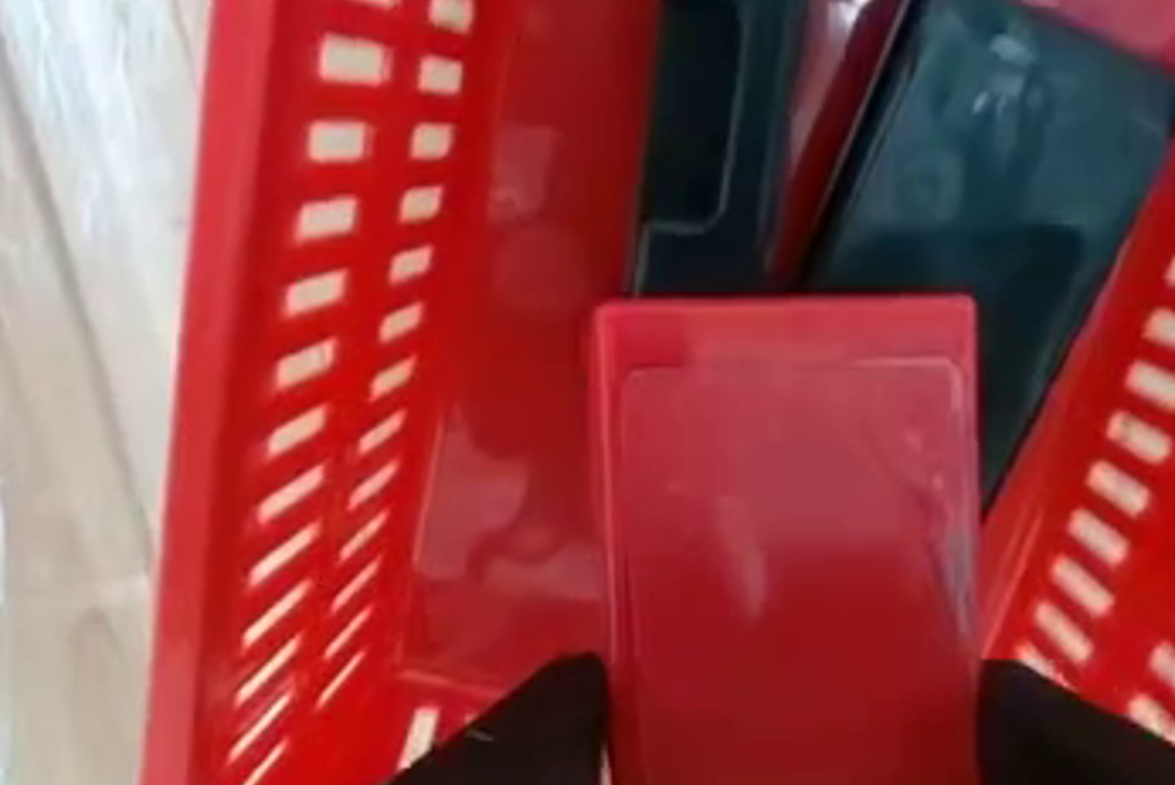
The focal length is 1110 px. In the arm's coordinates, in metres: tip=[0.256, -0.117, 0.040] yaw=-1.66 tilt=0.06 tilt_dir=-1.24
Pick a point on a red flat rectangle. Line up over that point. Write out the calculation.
Red flat rectangle: at (792, 633)
Going straight down, the gripper lands at: (789, 706)
Offset right in the picture ≈ -0.002 m
Offset up in the picture ≈ 0.012 m
Picture right, in the arm's axes = (cos(yaw), sin(yaw)) = (cos(-1.66), sin(-1.66)) = (-0.089, -0.996)
Picture up, in the arm's axes = (-sin(yaw), cos(yaw)) = (0.996, -0.089)
Move = offset right · picture right + offset up · picture up = -0.002 · (-0.089, -0.996) + 0.012 · (0.996, -0.089) = (0.012, 0.001) m
New position = tip + move = (0.256, -0.117) + (0.012, 0.001) = (0.268, -0.116) m
Length of the move = √(0.012² + 0.001²) = 0.012 m
Already lined up (within 0.02 m)? 0.012 < 0.02, so yes
